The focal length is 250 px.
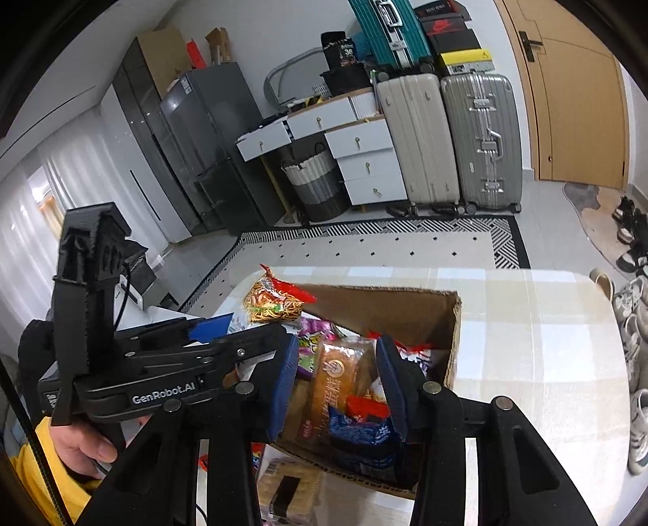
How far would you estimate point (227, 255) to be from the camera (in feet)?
7.478

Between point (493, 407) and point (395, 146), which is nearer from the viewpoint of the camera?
point (493, 407)

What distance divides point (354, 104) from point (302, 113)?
1.208 feet

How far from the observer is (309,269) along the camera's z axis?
500 millimetres

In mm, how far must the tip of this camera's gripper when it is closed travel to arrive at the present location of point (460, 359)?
208

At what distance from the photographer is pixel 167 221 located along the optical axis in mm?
3004

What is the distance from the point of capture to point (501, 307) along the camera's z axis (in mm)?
290

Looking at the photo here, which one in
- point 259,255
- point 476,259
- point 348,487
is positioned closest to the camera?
point 348,487

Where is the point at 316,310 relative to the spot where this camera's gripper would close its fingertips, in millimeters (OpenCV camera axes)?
(-26, 3, 198)

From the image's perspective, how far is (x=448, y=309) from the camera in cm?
22.8

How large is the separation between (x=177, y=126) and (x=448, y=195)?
2.488m

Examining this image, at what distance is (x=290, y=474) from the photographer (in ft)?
0.707

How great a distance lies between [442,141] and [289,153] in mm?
1201

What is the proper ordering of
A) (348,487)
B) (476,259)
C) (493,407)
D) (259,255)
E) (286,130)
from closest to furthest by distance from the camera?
1. (493,407)
2. (348,487)
3. (476,259)
4. (286,130)
5. (259,255)

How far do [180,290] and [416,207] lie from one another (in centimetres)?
223.8

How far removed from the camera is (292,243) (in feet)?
6.372

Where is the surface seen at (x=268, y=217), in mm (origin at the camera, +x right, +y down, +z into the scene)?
(-629, -603, 2254)

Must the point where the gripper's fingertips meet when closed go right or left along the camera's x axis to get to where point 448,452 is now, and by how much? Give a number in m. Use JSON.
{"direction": "right", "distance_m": 0.029}

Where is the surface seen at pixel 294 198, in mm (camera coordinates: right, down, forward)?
(-366, -750, 2172)

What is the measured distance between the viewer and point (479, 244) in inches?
46.69

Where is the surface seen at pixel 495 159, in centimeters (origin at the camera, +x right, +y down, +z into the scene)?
(94.1, -70.9, 111.0)

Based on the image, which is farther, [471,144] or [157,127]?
[157,127]

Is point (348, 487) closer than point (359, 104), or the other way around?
point (348, 487)

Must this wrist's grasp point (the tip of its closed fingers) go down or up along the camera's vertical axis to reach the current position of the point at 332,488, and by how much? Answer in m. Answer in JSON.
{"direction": "down", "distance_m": 0.185}

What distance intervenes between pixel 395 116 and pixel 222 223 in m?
2.182

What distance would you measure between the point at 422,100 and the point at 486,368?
1428 millimetres

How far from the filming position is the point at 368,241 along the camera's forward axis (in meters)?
1.585
